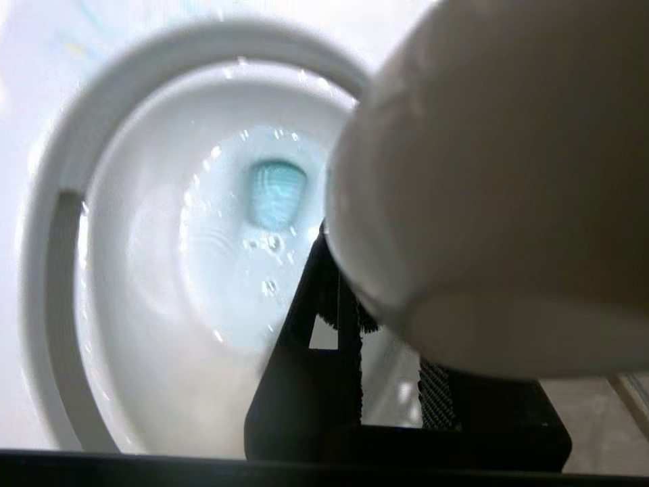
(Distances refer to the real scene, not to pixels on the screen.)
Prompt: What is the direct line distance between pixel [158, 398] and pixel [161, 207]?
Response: roughly 17.5 centimetres

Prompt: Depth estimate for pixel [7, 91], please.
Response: Depth: 30.2 centimetres.

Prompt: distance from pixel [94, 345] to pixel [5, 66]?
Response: 21.4 centimetres

